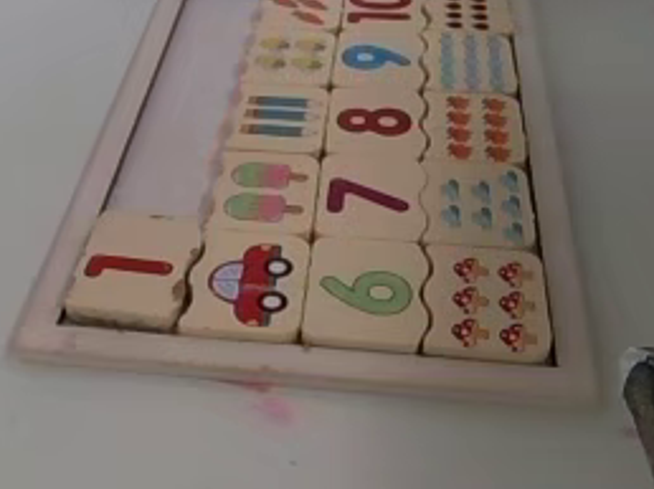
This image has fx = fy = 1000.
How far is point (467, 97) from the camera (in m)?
0.295
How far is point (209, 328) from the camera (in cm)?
22.6
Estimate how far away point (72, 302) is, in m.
0.232
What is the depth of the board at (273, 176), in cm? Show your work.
Real span ≈ 12.9 cm
Endpoints: (87, 163), (567, 198)
Span in pixels = √((567 − 87)² + (198 − 163)²) = 481 px
Distance = focal length × real span ÷ span in pixels = 1000 × 12.9 ÷ 481 = 26.8 cm
